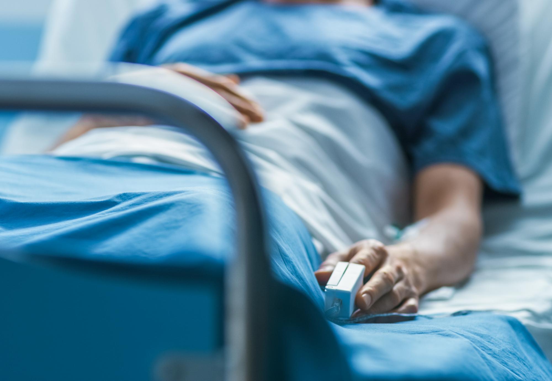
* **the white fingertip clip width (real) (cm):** 2.5
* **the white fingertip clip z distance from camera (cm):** 65.6
